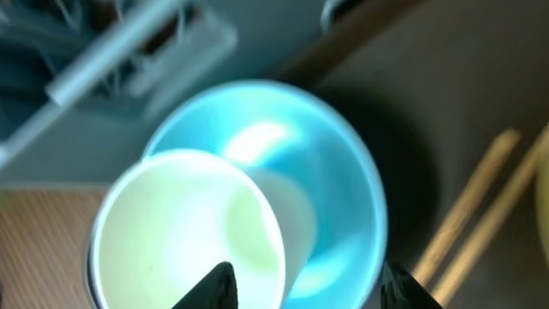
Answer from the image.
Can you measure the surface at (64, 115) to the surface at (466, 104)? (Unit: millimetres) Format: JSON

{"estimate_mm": 177}

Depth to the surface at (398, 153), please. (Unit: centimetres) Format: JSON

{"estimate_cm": 20.3}

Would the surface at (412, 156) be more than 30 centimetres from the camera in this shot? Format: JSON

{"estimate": false}

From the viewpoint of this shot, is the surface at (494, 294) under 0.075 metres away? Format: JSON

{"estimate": false}

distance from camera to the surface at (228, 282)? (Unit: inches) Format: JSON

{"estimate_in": 3.4}

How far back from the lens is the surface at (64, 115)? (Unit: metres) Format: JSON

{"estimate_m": 0.154}

